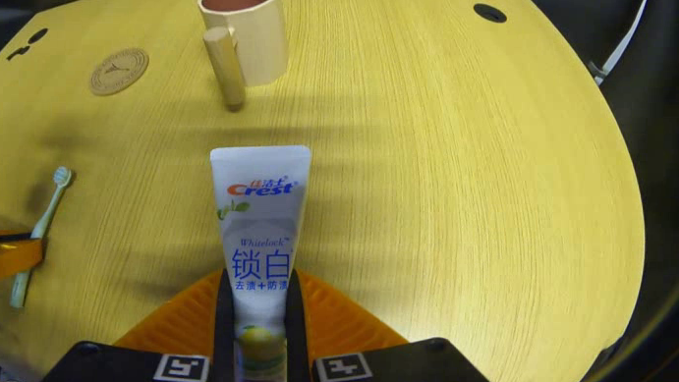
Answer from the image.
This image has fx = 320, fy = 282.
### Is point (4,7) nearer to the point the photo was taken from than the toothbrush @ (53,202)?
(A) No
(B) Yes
(A)

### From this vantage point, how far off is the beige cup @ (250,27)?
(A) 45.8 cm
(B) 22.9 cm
(B)

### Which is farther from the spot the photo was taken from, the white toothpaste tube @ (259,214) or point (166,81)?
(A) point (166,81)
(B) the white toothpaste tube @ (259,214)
(A)

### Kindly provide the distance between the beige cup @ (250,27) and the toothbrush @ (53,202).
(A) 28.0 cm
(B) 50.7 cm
(A)

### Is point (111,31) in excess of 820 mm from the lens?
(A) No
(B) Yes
(A)

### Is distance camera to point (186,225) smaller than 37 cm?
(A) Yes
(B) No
(A)

